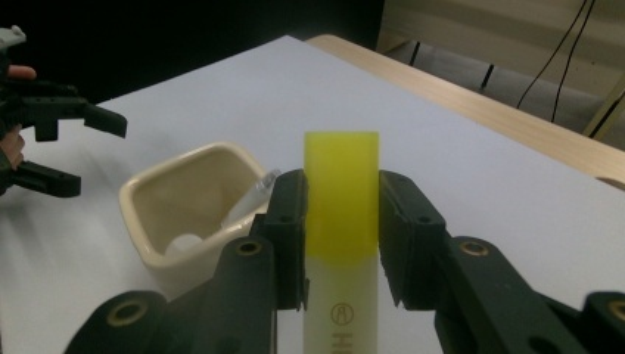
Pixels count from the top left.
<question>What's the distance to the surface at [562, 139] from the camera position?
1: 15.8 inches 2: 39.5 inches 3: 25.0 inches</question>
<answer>1</answer>
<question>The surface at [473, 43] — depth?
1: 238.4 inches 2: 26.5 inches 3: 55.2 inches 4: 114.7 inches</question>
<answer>3</answer>
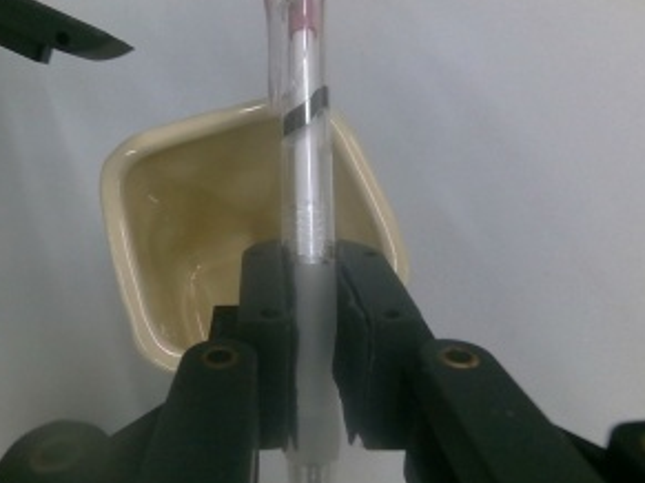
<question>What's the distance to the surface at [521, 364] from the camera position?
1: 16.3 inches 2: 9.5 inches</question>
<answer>2</answer>
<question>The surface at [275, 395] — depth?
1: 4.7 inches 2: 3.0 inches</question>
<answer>2</answer>
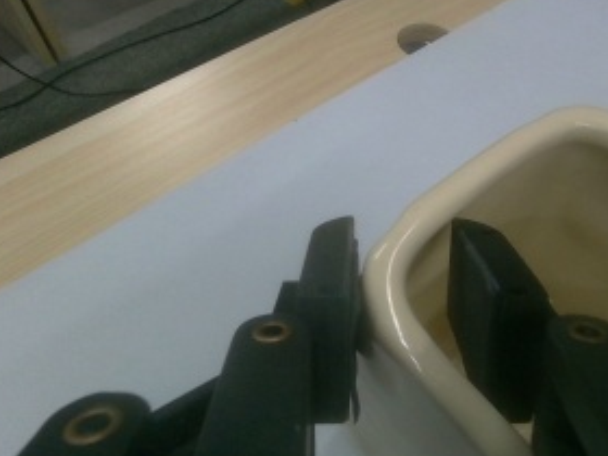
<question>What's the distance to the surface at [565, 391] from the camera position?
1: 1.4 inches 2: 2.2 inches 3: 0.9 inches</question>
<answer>2</answer>
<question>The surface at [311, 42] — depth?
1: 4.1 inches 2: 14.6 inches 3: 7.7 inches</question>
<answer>2</answer>
